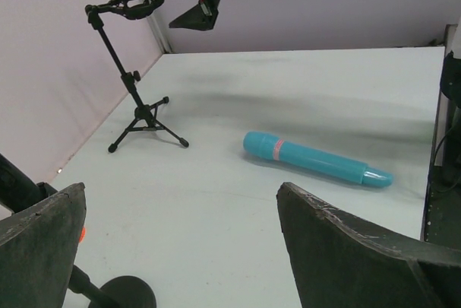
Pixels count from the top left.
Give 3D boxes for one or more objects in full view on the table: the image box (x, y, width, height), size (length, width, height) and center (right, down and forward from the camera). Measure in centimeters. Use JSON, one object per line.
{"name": "teal marker", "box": [243, 132, 150, 56], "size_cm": [22.8, 3.7, 3.7], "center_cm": [12.8, 1.3, 55.0]}

